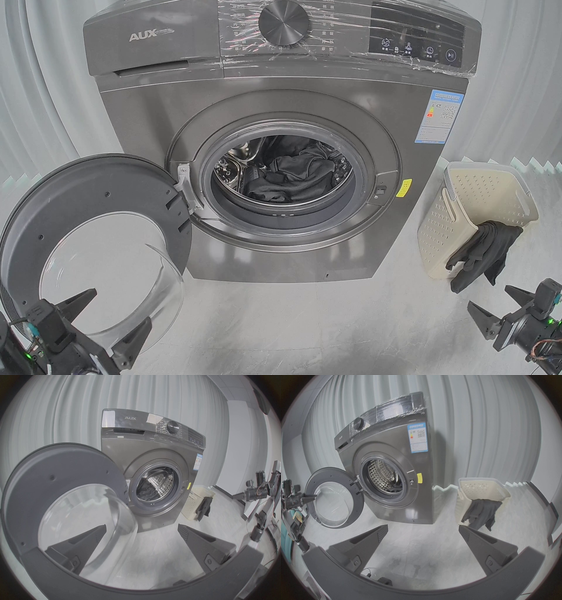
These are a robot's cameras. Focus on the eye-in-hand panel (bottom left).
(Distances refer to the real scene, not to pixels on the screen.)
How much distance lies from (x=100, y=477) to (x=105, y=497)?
0.207 ft

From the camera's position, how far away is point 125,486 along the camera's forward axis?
1.034 ft

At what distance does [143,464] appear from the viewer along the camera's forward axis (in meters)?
0.35

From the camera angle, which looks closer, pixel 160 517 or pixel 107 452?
pixel 107 452

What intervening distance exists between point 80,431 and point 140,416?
2.390ft

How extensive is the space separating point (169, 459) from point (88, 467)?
1.196 ft

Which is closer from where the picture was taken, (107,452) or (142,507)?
(107,452)

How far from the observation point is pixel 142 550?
1.658 ft

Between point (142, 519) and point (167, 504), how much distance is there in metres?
0.21

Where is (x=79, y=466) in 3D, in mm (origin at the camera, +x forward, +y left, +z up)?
(117, 113, 39)

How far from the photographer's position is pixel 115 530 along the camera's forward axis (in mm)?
310

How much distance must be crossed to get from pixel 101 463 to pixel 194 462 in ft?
1.66

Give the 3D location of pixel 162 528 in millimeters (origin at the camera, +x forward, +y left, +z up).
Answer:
(708, -228, -419)

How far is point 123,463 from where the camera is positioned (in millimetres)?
317

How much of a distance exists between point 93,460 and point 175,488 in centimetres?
50.7

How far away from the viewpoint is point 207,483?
1.54 m

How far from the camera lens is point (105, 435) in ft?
0.79

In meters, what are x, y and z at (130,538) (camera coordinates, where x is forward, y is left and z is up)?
(0.264, 0.040, -0.202)

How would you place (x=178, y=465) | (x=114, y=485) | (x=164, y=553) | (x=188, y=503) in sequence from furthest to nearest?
(x=188, y=503), (x=164, y=553), (x=178, y=465), (x=114, y=485)

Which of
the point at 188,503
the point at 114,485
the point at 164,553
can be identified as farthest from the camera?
the point at 188,503

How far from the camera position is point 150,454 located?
0.33 m

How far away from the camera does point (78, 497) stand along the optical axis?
12.9cm

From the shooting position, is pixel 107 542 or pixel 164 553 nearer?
pixel 107 542
